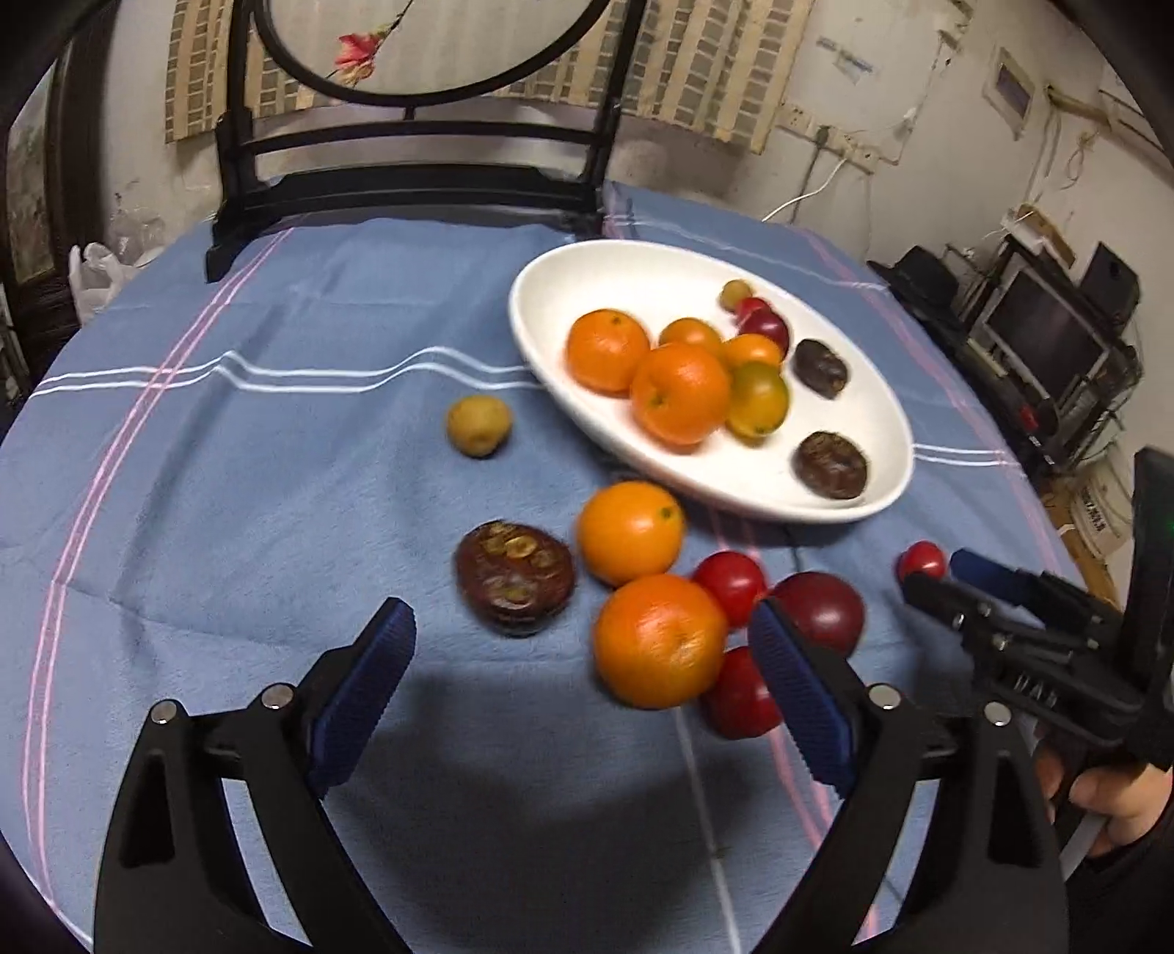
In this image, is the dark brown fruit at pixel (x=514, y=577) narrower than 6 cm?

yep

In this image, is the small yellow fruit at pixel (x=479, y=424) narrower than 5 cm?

yep

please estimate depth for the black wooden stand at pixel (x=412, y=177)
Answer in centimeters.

Roughly 30.8 cm.

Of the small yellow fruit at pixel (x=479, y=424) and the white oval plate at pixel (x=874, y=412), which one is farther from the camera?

The white oval plate is more distant.

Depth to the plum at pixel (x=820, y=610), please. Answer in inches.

Its depth is about 5.4 in.

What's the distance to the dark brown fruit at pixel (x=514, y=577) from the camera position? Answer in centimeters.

Looks like 13.8 cm.

